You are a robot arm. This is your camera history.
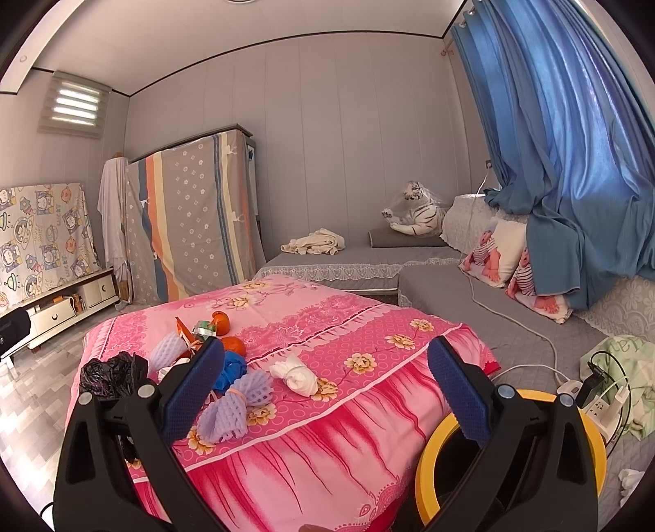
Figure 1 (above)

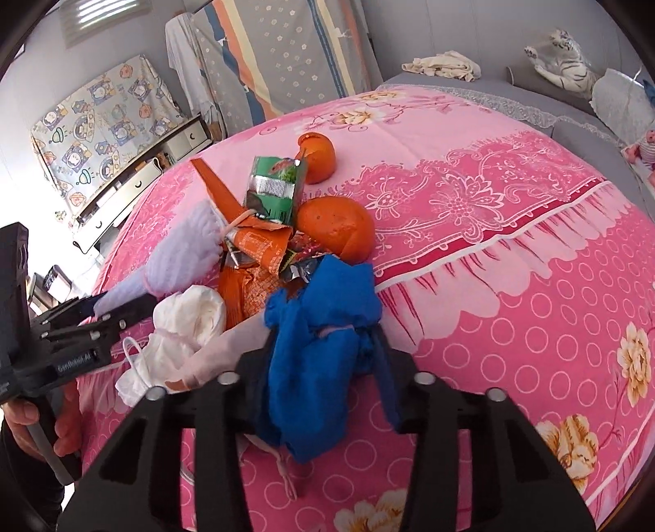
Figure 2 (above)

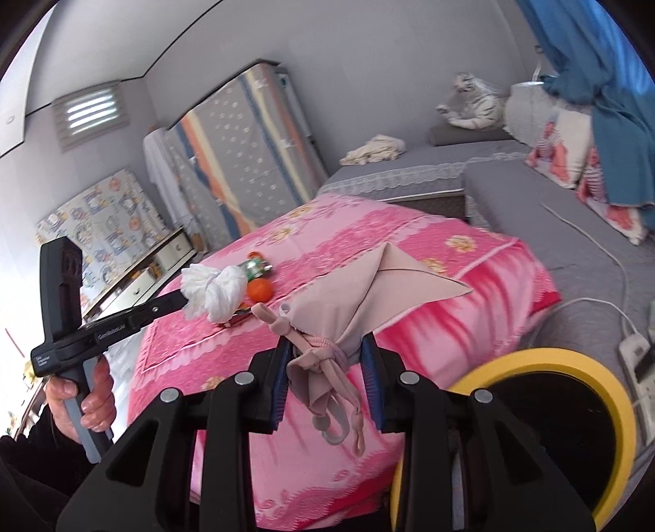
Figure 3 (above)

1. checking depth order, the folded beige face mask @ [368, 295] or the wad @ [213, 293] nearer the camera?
the folded beige face mask
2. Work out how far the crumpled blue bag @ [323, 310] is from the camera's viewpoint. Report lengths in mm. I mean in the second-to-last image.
~106 mm
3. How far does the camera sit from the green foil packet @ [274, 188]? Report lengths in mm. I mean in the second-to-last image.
~171 mm
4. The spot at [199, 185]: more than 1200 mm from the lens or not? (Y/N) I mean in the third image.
Y
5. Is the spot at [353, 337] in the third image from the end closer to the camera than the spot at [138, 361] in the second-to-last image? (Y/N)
N
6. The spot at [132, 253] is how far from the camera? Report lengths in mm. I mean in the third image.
~2302 mm
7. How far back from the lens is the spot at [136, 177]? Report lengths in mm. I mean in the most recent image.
~2381 mm
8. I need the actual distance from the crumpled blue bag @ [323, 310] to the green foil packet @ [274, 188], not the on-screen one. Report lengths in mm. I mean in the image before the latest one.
~105 mm
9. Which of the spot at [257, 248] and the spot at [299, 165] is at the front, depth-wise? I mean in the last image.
the spot at [257, 248]
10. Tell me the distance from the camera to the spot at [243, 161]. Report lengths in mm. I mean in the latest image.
~2110 mm
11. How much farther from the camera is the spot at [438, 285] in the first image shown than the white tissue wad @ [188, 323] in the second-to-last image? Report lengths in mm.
998 mm
